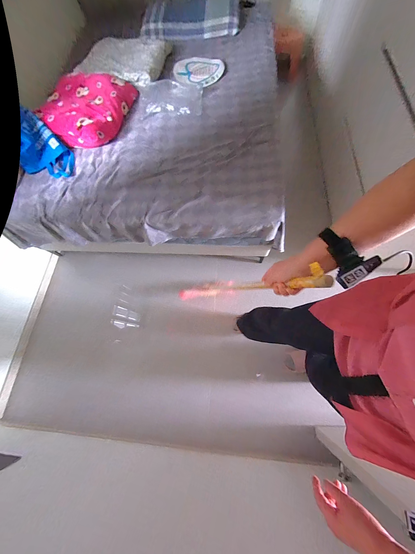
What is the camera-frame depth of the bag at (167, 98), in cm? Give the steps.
Edges: (139, 100), (202, 96)
Real size across the view ≈ 35.7 cm
Size in the image = √((202 − 139)² + (100 − 96)²) = 63 px
Focal length ≈ 190 px
Depth = focal length × real size ÷ size in the image = 190 × 35.7 ÷ 63 = 107.7 cm
